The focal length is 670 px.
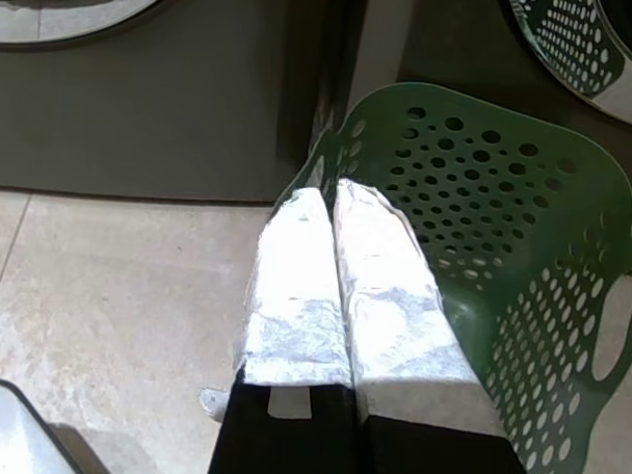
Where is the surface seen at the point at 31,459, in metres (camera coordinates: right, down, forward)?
(-0.223, 0.174, 0.518)

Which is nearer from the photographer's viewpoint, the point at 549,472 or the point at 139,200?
the point at 549,472

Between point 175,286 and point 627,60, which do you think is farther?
point 175,286

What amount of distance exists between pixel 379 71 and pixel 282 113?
5.14 inches

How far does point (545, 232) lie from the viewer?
2.419 ft

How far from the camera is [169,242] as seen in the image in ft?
2.96

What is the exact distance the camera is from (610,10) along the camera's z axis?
557mm

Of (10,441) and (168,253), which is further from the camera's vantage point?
(168,253)

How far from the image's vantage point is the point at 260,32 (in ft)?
2.15

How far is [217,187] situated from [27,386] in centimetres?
33.7

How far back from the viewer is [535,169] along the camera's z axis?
2.256 ft

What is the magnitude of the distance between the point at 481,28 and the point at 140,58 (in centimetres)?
33.5

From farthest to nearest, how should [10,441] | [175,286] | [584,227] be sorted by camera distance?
[175,286] > [584,227] > [10,441]

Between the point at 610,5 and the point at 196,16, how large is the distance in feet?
1.18

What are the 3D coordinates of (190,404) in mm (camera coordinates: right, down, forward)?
(-151, 198, 799)

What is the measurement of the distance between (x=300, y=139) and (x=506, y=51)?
280 mm

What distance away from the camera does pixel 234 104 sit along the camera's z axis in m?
0.74

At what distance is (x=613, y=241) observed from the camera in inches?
24.60

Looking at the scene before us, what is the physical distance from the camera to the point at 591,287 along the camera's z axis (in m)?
0.64

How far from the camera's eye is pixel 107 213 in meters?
0.91

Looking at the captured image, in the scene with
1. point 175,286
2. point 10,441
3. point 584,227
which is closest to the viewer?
point 10,441

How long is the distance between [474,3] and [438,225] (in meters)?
0.29

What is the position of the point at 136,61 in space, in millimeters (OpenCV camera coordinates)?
(-186, -181, 688)
